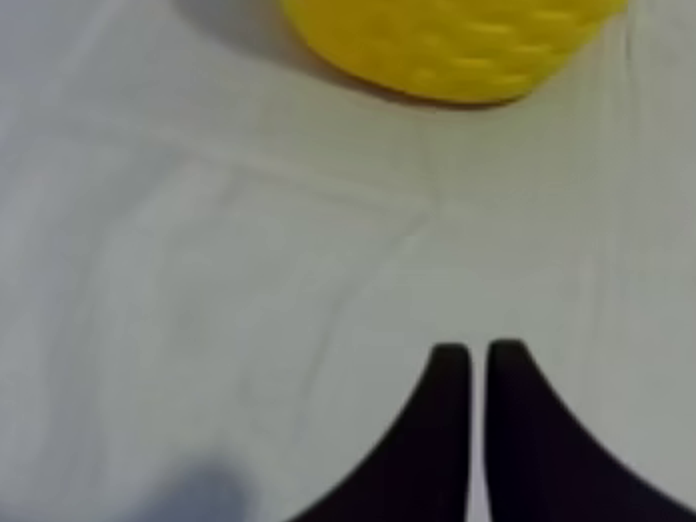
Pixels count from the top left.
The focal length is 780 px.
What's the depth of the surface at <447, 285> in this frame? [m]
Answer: 0.329
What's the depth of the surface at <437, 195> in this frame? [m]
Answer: 0.354
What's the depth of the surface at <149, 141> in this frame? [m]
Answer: 0.357
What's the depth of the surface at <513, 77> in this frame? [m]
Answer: 0.351
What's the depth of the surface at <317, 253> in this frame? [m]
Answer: 0.332
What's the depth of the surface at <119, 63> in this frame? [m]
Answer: 0.380
